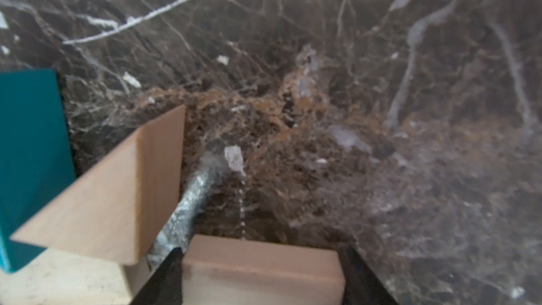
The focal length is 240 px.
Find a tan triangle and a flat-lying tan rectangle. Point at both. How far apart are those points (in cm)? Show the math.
Tan triangle: pixel (103, 220), depth ≈ 6.9 cm
Flat-lying tan rectangle: pixel (261, 289), depth ≈ 8.5 cm
Offset across the image ≈ 5.3 cm
Depth offset = 8.5 − 6.9 = 1.6 cm
Straight-line distance = √(offset across the image² + depth offset²) = √(5.3² + 1.6²) = 5.5 cm
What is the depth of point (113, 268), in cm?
9.1
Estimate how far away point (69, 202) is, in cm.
6.9
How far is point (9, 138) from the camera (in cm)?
7.5
